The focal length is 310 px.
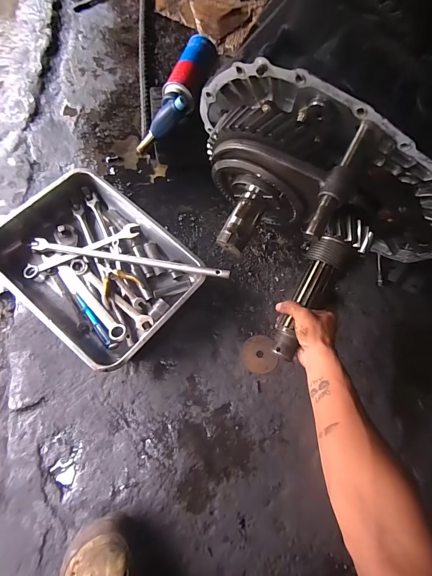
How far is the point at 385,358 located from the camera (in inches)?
25.20

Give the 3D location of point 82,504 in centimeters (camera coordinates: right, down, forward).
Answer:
(-22.6, 37.4, 54.8)

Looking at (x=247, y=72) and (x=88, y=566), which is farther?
(x=88, y=566)

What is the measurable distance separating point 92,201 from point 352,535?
2.429 ft

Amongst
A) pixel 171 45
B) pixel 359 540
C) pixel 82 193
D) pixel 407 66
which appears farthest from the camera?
pixel 171 45

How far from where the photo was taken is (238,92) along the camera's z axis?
477 millimetres

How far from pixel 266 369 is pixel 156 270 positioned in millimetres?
315

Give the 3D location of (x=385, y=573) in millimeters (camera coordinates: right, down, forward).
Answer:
(146, 246, 256)

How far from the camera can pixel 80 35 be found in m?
0.884

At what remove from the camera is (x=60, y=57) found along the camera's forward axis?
0.859 meters

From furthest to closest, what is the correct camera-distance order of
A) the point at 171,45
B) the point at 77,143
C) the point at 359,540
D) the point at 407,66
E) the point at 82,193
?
the point at 171,45
the point at 77,143
the point at 82,193
the point at 407,66
the point at 359,540

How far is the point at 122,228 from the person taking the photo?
2.336 ft

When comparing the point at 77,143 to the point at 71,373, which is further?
the point at 77,143

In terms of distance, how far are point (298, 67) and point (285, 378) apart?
0.516m

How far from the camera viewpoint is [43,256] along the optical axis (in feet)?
2.251

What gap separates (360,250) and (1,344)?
695mm

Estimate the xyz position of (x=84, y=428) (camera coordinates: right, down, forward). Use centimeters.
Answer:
(-24.1, 26.2, 59.4)

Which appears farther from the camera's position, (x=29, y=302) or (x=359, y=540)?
(x=29, y=302)

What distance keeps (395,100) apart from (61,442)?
0.750 meters

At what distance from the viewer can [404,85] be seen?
0.389 metres

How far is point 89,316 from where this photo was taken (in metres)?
0.646

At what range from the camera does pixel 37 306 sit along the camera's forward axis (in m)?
0.606

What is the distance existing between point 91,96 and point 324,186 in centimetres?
72.1
